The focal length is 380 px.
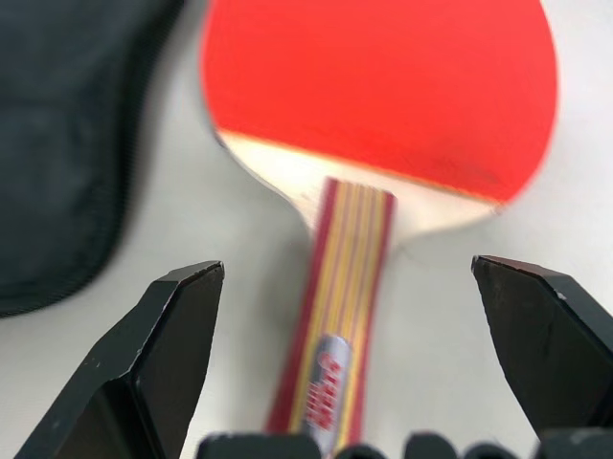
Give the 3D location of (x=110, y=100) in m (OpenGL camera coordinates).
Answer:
(-0.073, 0.049, -0.144)

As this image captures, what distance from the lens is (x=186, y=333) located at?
7.5cm

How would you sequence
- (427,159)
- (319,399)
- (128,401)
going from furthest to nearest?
(427,159) → (319,399) → (128,401)

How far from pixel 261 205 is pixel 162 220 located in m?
0.038

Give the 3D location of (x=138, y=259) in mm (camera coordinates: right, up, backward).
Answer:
(-59, -11, -137)

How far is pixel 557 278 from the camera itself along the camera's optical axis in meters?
0.077

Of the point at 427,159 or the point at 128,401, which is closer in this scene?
the point at 128,401

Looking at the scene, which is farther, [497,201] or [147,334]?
[497,201]

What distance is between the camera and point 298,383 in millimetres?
122

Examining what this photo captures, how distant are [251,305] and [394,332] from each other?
2.08 inches

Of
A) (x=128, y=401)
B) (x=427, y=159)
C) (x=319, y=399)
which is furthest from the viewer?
(x=427, y=159)

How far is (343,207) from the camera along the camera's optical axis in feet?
0.462

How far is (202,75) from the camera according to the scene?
14.9 cm

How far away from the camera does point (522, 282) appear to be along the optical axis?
0.082 metres

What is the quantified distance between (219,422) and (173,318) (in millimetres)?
73

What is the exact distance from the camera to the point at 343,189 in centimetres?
14.3

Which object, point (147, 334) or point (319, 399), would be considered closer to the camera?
point (147, 334)

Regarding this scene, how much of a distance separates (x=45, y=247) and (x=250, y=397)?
0.087 metres

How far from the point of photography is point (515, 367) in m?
0.083

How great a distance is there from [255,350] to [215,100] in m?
0.096

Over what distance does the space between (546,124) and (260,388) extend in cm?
16.4

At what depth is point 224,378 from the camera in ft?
0.424

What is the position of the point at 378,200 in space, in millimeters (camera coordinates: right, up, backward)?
(29, 11, -144)
